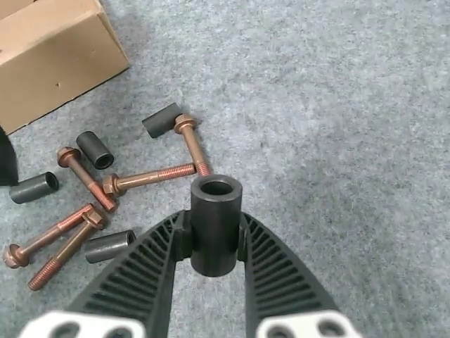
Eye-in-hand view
How far does the black sleeve extend at its longest (centimetres)? Return JSON. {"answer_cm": 4.2}
What gripper opening do I need for the black sleeve (centimetres)? Return JSON. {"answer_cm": 1.9}
Give the 3D distance separating the grey bench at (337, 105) and the black sleeve at (216, 203). I need it in centimetres. Return JSON. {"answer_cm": 19.5}
